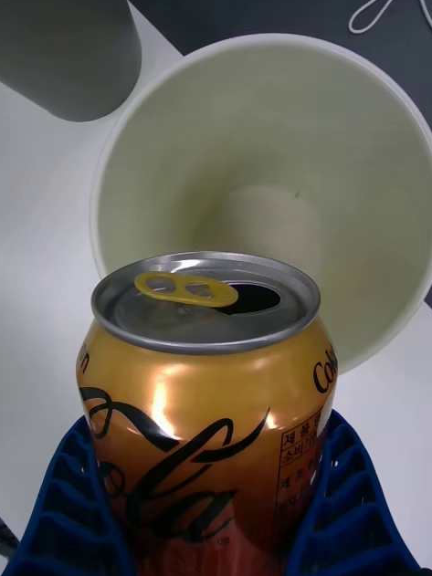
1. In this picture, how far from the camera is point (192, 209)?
Maybe 37.0 centimetres.
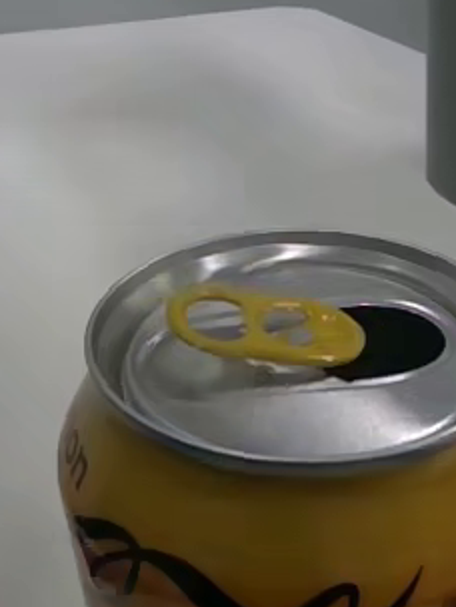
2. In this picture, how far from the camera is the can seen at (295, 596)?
Maybe 7.9 centimetres.
